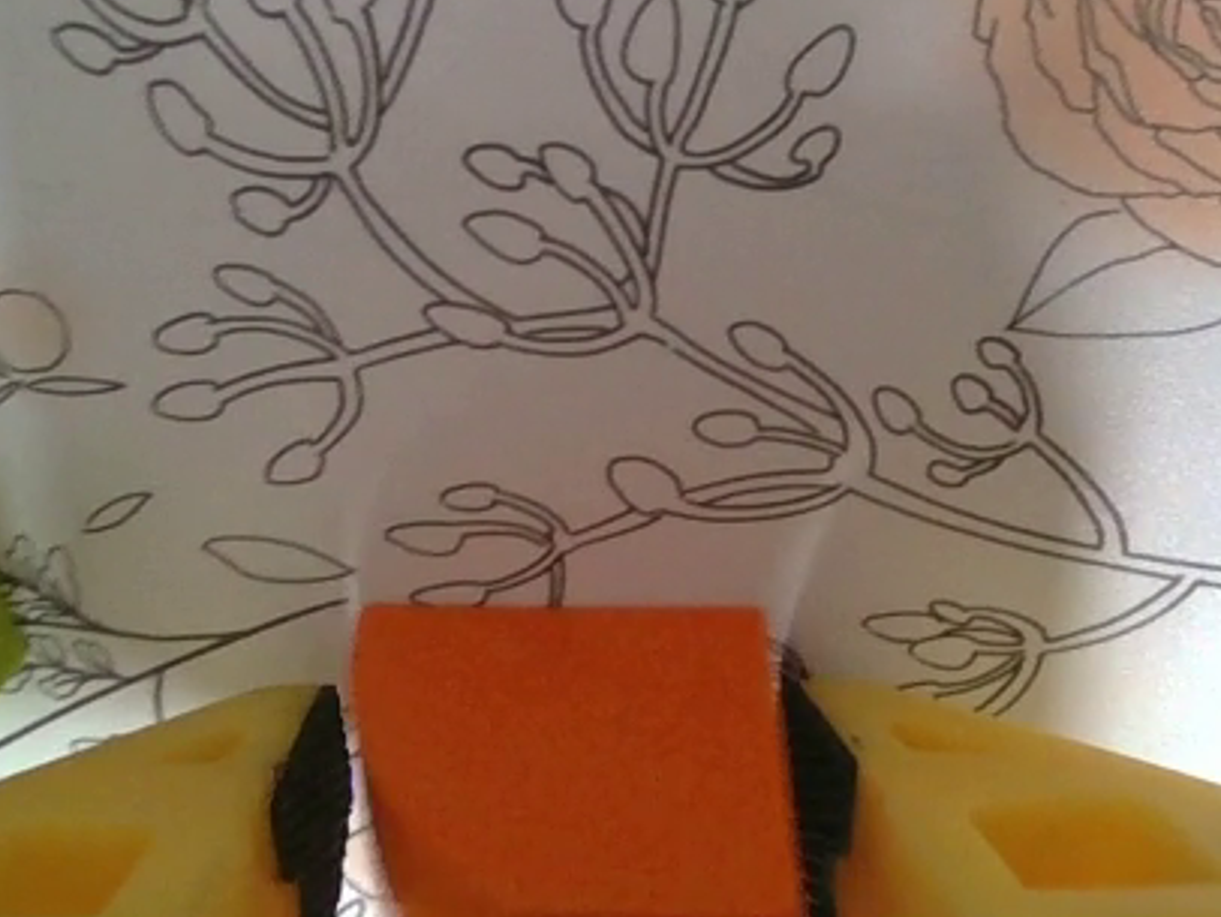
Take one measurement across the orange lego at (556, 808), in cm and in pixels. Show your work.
Real size ≈ 2.8 cm
Edge pixels: (374, 808), (789, 808)
Size in the image = 789 − 374 = 415 px
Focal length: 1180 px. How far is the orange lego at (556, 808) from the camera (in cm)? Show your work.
Distance from the camera = focal length × real size ÷ size in the image = 1180 × 2.8 ÷ 415 = 8.0 cm
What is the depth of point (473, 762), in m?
0.081
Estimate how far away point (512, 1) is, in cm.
7.6
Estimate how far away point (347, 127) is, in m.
0.079
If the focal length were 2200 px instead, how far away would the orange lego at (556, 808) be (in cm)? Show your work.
Distance from the camera = focal length × real size ÷ size in the image = 2200 × 2.8 ÷ 415 = 14.8 cm
